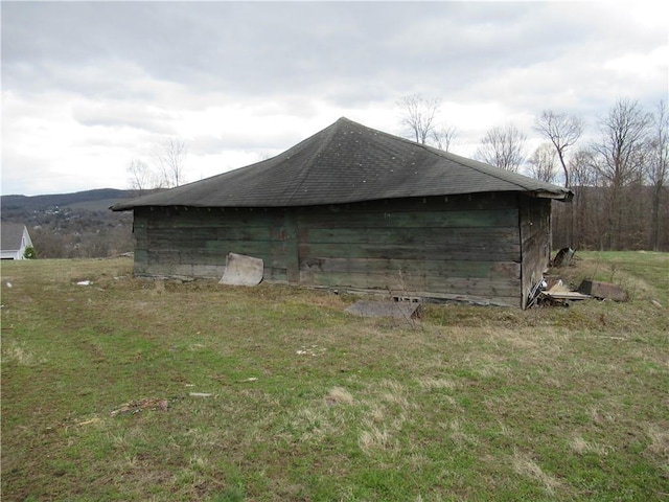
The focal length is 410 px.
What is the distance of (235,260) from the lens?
12523 millimetres

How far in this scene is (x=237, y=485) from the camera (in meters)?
3.01

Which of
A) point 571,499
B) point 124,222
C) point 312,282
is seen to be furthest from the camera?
point 124,222

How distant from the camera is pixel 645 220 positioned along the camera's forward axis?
1252 inches

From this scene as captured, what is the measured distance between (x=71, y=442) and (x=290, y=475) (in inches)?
81.8

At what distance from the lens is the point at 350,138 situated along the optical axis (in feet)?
45.4

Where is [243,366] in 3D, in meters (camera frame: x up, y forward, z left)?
(-1.60, 5.64, 1.27)

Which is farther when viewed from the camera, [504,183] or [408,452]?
[504,183]

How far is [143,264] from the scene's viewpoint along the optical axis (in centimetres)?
1423

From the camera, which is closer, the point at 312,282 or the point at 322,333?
the point at 322,333

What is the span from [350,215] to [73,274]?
1155 cm

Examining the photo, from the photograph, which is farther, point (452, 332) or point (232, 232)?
point (232, 232)

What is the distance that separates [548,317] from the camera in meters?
8.17

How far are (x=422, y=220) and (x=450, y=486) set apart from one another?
7.58 metres

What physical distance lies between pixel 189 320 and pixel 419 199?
5.91 m

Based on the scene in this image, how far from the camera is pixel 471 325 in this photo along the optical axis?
7.99 meters

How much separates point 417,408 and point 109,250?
53520mm

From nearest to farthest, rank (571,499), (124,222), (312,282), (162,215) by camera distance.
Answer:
(571,499), (312,282), (162,215), (124,222)

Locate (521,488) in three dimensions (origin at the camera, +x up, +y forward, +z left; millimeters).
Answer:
(-1697, 2908, -1332)

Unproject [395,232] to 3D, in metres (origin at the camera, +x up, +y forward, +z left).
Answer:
(0.46, 10.34, -1.55)

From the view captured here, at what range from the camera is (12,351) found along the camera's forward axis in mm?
6344

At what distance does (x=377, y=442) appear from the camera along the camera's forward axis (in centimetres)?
355

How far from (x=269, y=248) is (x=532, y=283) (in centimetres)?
735
